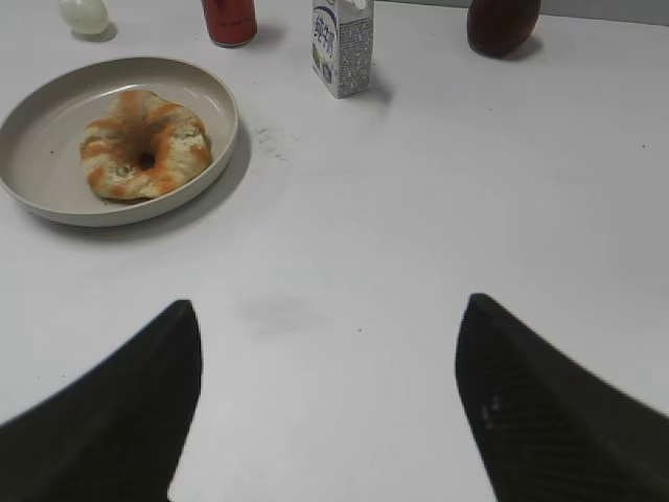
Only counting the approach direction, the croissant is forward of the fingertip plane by 34.7cm.
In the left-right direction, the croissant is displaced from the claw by 15.7cm to the left.
